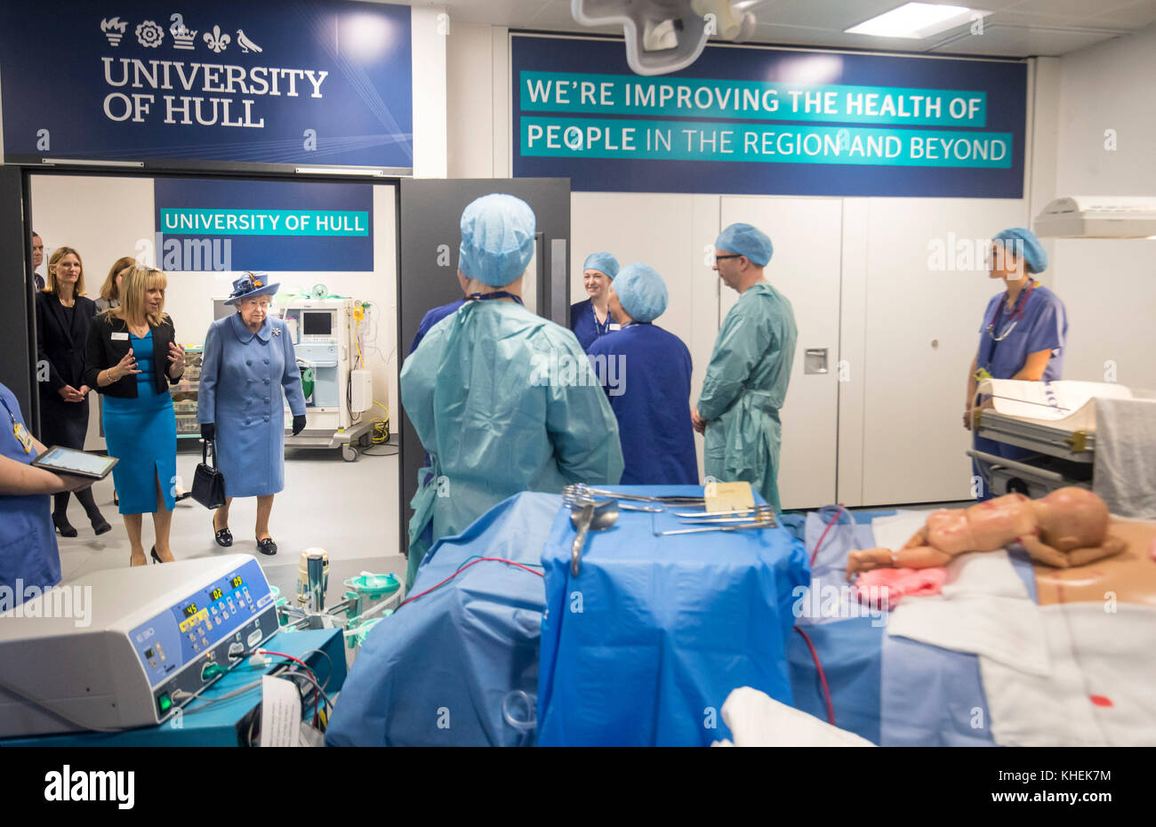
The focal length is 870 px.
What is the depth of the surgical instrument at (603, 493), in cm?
162.2
